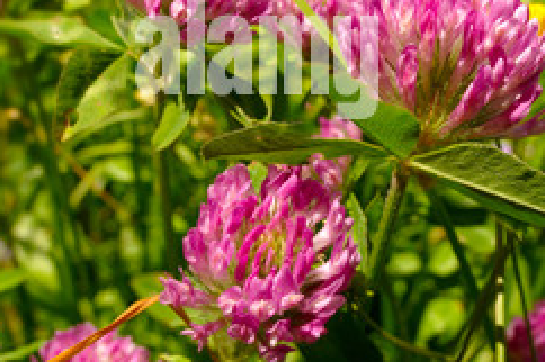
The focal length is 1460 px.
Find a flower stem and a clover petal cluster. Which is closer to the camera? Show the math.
Flower stem: at (501, 318), depth ~ 23.8 cm
Clover petal cluster: at (264, 261), depth ~ 19.8 cm
Depths: 19.8 < 23.8
Closer to the camera: clover petal cluster
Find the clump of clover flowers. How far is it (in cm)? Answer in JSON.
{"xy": [453, 50], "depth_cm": 19.5}
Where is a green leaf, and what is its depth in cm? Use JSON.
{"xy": [514, 187], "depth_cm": 19.5}
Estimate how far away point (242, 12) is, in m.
0.21
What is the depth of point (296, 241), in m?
0.20
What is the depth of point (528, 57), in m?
0.19
